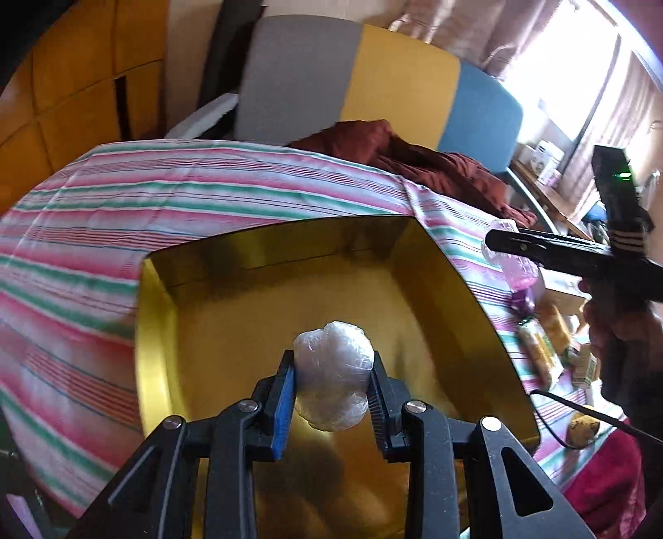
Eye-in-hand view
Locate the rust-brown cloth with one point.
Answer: (x=414, y=157)
